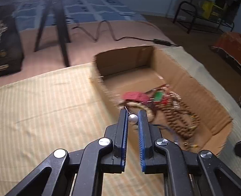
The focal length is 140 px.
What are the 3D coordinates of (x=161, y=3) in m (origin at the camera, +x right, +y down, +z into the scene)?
(0.573, -1.321, 1.656)

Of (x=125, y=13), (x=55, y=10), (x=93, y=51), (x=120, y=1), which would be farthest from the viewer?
(x=120, y=1)

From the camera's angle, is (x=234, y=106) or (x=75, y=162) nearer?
(x=75, y=162)

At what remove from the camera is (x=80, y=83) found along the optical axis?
0.949 ft

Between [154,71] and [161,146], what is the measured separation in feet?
0.96

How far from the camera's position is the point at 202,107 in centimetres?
26.4

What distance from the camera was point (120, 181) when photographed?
0.18m

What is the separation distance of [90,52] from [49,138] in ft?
0.83

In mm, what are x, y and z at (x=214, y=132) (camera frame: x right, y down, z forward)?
(192, 78, 247)

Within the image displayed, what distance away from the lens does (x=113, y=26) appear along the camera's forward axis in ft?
1.65

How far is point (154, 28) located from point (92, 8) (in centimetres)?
35.9

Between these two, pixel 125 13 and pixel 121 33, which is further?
pixel 125 13

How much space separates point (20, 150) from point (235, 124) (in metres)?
0.47

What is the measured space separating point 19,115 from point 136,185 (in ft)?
0.74

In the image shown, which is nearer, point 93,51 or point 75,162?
point 75,162

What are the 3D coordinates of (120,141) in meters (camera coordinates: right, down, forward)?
(-0.001, 0.027, 0.084)

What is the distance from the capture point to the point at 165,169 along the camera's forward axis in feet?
0.23

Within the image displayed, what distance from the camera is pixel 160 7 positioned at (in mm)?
1706

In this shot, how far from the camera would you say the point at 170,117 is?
0.25m

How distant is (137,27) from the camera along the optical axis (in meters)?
0.54

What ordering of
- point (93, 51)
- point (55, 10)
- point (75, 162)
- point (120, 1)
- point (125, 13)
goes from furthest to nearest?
point (120, 1), point (125, 13), point (93, 51), point (55, 10), point (75, 162)

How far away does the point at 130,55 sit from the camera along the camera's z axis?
12.20 inches

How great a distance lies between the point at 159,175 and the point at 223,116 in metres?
0.16
